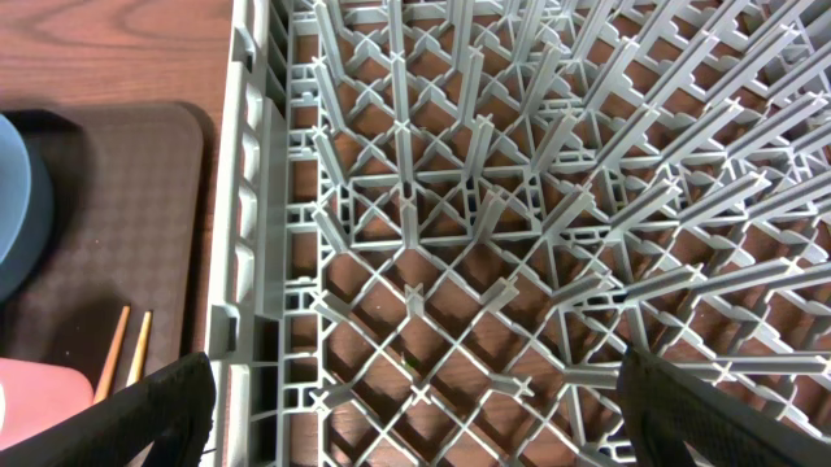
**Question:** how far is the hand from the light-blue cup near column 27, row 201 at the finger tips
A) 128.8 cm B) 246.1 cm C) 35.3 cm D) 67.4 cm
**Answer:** C

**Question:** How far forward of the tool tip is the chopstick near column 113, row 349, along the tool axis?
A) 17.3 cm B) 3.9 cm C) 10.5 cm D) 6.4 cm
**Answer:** A

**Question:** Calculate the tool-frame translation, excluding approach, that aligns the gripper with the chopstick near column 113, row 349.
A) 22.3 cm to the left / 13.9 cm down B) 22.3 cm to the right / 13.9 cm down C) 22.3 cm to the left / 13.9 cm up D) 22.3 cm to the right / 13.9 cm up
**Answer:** A

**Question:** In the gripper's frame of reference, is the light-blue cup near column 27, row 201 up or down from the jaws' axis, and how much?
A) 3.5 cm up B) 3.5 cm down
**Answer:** B

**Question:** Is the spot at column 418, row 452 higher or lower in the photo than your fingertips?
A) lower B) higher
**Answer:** A

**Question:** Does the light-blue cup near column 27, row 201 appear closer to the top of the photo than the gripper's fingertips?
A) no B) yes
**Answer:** B

